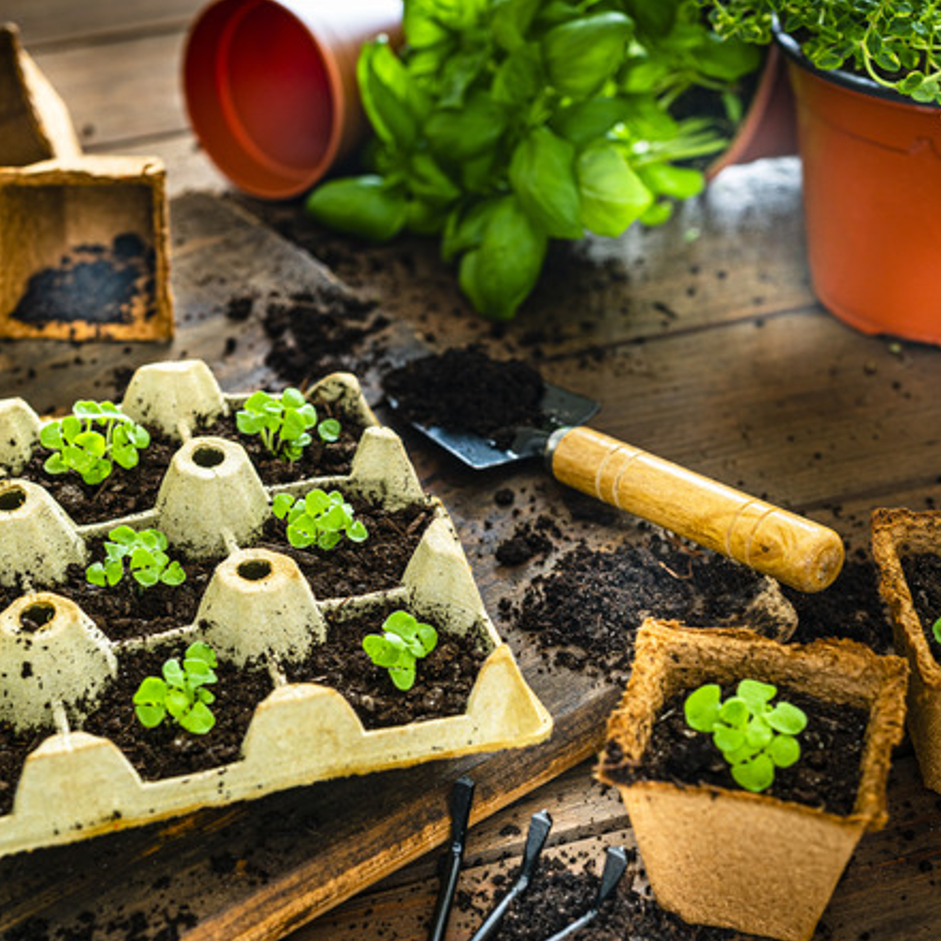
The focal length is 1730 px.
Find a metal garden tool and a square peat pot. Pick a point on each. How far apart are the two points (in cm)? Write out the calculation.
Metal garden tool: at (658, 491), depth ≈ 72.7 cm
Square peat pot: at (743, 826), depth ≈ 59.8 cm
Difference across the image ≈ 12.1 cm
Depth difference = 72.7 - 59.8 = 12.9 cm
Straight-line distance = sqrt(difference across the image^2 + depth difference^2) = sqrt(12.1^2 + 12.9^2) = 17.7 cm
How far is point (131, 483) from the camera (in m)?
0.74
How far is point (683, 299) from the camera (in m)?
0.94
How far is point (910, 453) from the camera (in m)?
0.84
